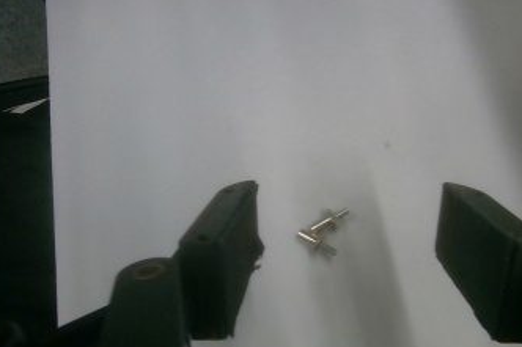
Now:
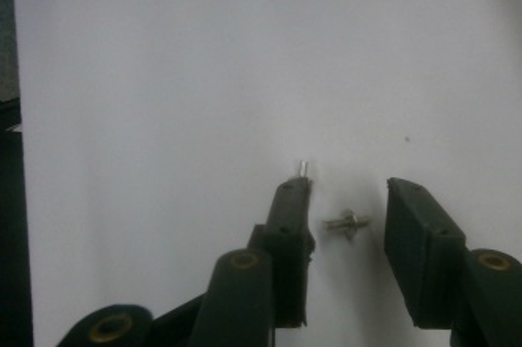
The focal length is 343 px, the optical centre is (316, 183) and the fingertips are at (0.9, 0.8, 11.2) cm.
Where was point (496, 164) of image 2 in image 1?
[455, 170]
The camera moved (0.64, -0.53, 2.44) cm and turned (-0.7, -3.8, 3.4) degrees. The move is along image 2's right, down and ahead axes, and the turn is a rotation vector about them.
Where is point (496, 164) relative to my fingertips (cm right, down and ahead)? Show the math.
In image 1: (455, 170)
Lens distortion: small
Corrected for the turn = (455, 170) rotated by (0.7, 3.8, -3.4) degrees = (481, 156)
Shift in x = 481 - 496 = -15 px
Pixels from centre = 481 - 316 = 165 px
Depth = (focal length * move right - pixels from centre * move ahead) / shift = (343 * 0.64 - 165 * 2.44) / (-15) = (219.52 - 402.6) / (-15) = -183.08 / (-15) = 12.2 cm
Right of the camera = (x - centre x) * depth / focal length = (496 - 316) * 12.2 / 343 = 6.4 cm
Down from the camera = (y - centre y) * depth / focal length = (164 - 183) * 12.2 / 343 = -0.7 cm
Offset = (right, down, depth) - fingertips = (6.4, -0.7, 12.2) - (0.9, 0.8, 11.2) = (5.5, -1.5, 1.0) cm
Between the fingers? no
